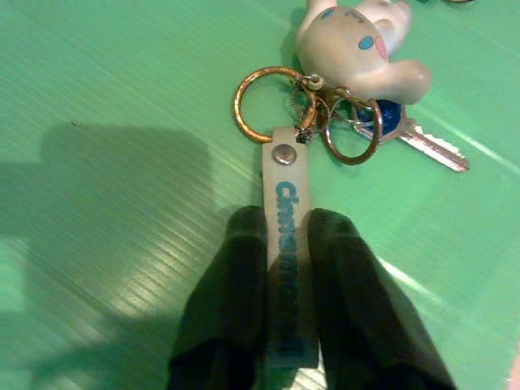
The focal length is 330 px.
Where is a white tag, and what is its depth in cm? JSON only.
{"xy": [291, 333], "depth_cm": 8.6}
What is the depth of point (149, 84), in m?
0.115
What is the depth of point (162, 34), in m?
0.121
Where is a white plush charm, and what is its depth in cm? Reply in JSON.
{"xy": [345, 44], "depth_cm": 10.1}
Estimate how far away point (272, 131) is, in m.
0.110
